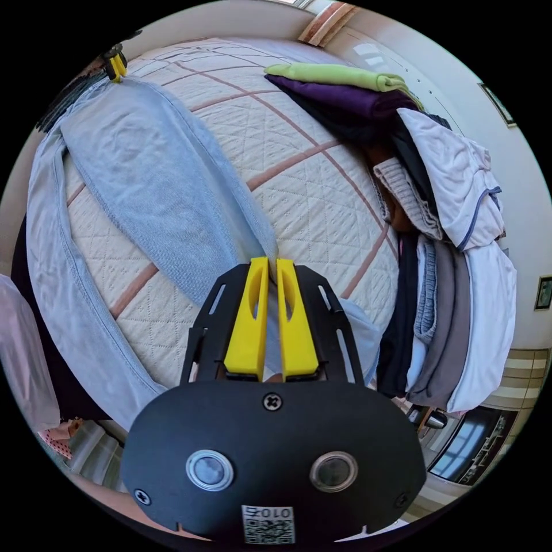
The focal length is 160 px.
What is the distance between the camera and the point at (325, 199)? Around 7.3 inches.
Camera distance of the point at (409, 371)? Around 6.1 inches.
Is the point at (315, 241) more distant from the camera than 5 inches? Yep.
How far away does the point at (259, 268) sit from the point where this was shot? Around 4.2 inches.
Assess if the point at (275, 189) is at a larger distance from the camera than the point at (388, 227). Nope.
